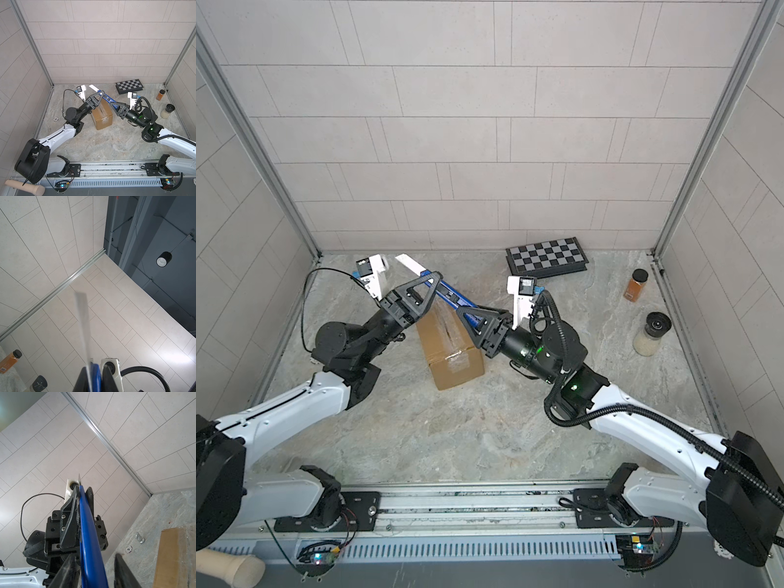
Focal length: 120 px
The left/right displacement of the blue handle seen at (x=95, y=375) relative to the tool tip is 0.1 cm right.
